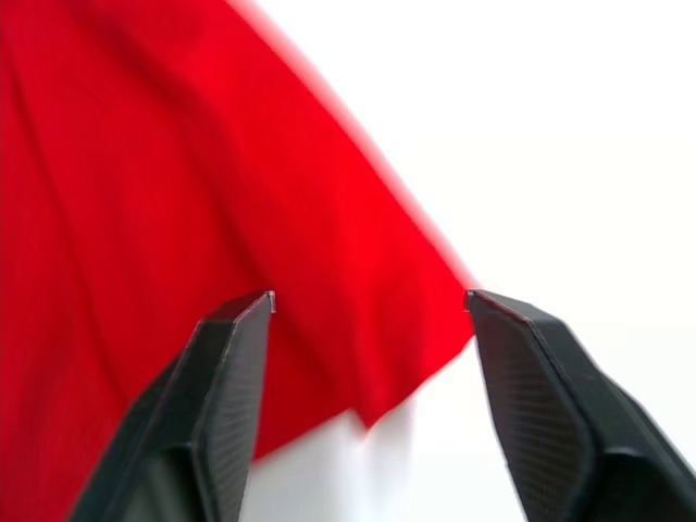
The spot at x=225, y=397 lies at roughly 6.4cm from the camera.
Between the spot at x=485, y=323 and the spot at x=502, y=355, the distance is 1.0cm.
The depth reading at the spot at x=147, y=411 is 6.1cm.
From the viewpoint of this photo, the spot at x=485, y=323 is 9.0cm away.
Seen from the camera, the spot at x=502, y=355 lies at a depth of 8.1cm.
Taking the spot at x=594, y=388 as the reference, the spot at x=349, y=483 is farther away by 7.3cm.
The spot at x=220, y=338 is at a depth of 7.1cm.
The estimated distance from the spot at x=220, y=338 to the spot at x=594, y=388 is 5.8cm.
